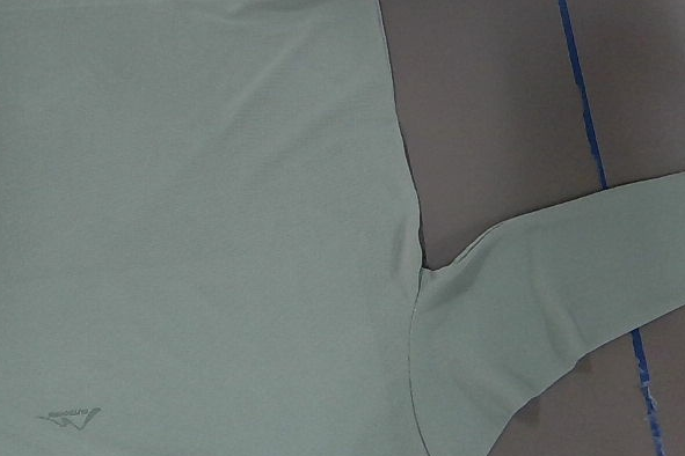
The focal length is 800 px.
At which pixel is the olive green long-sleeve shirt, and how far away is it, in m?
(191, 310), 0.814 m
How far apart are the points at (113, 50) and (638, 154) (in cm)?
62.2
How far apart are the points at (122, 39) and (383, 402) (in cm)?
51.3
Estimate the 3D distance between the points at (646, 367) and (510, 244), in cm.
18.1
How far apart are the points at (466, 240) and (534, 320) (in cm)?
10.8
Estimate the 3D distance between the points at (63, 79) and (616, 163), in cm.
64.3
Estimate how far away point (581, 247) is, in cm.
86.5
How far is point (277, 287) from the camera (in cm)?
83.2
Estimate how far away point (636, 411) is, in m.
0.80
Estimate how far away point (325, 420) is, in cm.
77.7
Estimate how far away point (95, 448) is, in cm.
75.4
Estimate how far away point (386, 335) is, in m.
0.81
